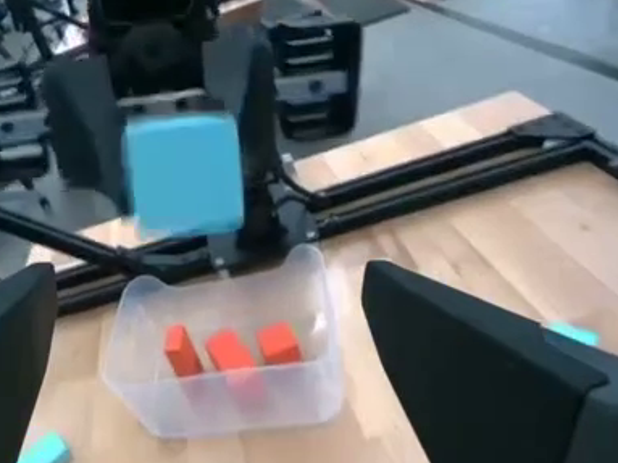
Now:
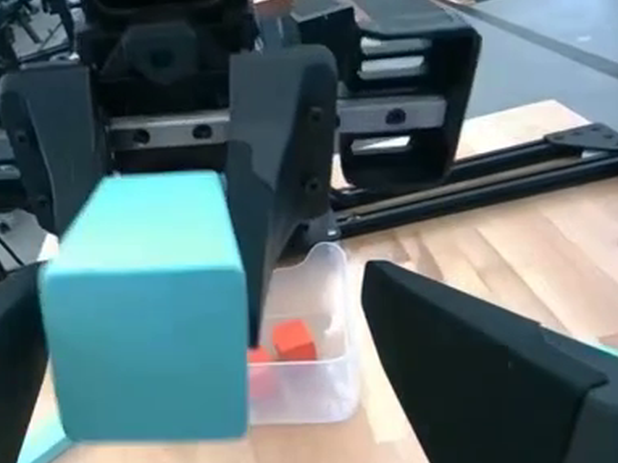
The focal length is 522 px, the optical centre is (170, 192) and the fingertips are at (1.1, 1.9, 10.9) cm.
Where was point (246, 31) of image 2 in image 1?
[207, 32]
